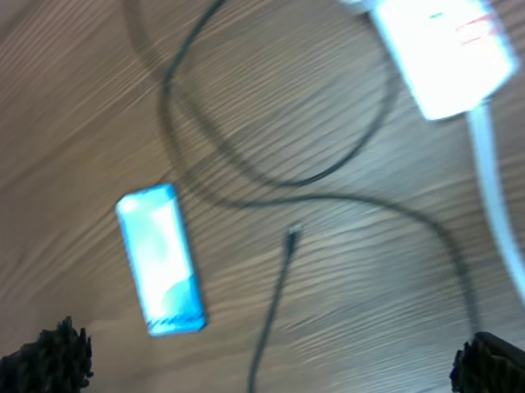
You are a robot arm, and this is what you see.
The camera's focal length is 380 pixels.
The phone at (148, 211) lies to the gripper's left.
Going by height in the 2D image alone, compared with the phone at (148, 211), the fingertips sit lower.
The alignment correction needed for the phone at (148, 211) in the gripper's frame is 0.146 m left and 0.100 m down.
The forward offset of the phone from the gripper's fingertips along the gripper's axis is 0.300 m.
